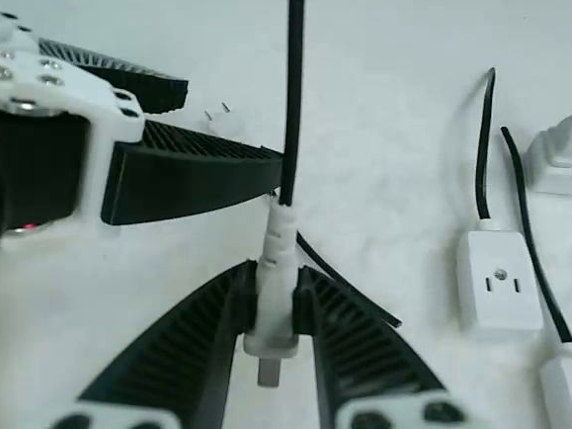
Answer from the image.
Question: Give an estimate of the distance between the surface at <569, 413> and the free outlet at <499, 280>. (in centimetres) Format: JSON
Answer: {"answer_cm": 6.1}

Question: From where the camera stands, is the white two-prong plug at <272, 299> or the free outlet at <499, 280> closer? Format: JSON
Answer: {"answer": "white two-prong plug"}

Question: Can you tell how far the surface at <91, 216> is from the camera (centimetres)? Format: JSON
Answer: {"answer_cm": 11.7}

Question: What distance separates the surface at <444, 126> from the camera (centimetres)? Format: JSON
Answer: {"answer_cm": 29.2}

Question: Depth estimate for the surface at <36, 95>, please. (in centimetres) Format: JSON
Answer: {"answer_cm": 10.0}

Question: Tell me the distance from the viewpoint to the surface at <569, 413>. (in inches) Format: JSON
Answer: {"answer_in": 6.9}

